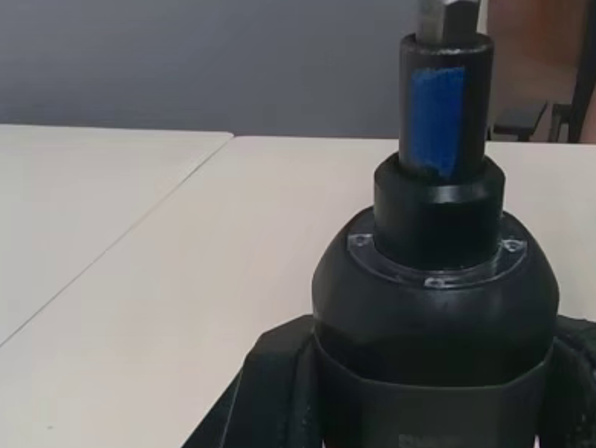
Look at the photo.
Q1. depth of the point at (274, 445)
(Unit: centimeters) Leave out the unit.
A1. 6.3

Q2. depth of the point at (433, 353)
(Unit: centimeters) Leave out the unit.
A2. 6.7

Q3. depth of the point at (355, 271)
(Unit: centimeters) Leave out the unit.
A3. 7.3

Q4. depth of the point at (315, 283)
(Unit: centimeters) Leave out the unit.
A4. 7.9

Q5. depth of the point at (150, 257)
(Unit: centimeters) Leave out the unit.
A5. 39.1

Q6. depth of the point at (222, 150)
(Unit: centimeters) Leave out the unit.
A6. 55.4

